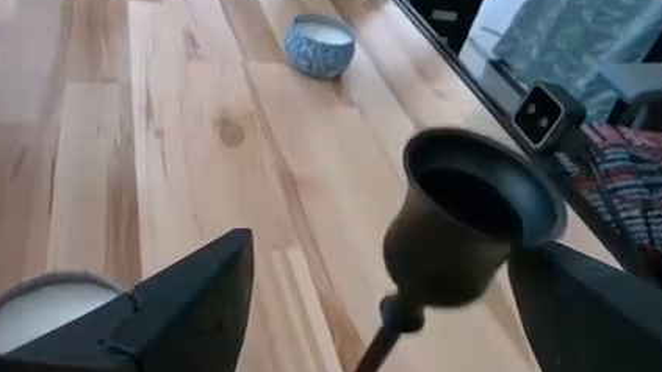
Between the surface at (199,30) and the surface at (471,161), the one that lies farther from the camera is the surface at (199,30).
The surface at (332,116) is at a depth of 417 millimeters.
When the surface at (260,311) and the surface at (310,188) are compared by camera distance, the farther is the surface at (310,188).
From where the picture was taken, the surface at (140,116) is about 357 millimeters away.
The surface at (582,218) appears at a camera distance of 395 millimeters.
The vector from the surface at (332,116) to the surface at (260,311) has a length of 200 millimeters.
